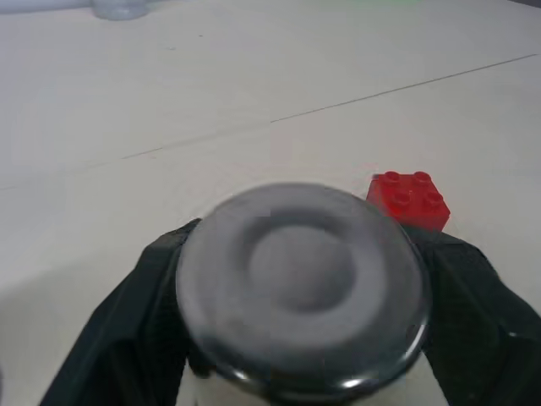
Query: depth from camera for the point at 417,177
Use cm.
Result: 17.5 cm
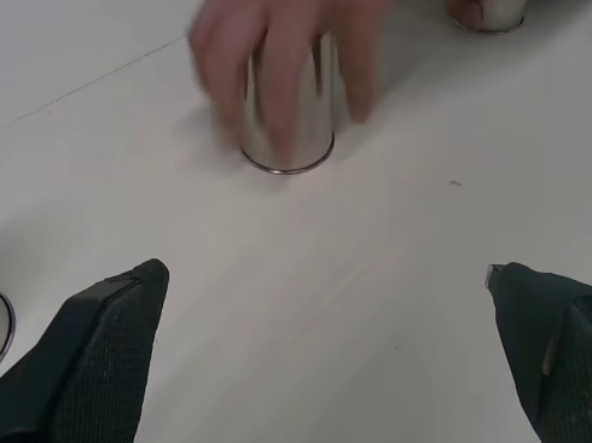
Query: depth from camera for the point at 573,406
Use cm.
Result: 7.1 cm
